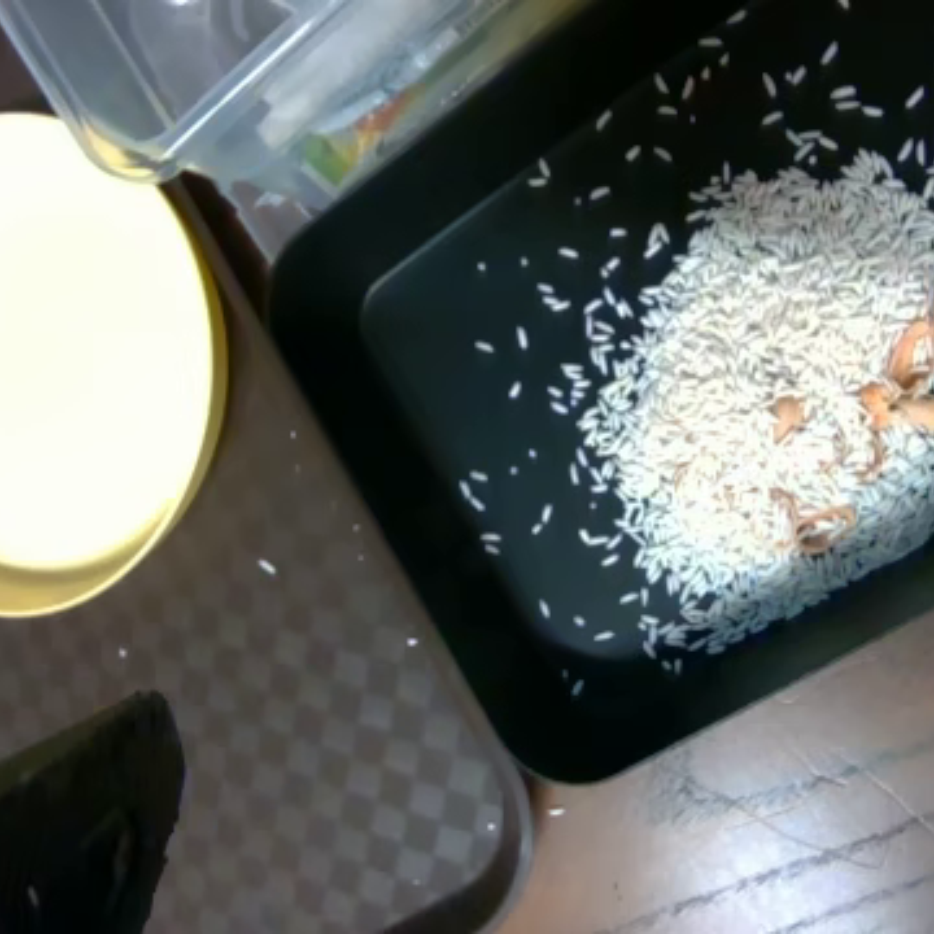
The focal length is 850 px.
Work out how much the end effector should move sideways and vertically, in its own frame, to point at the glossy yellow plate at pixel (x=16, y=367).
Left 225 millimeters, then down 31 millimeters
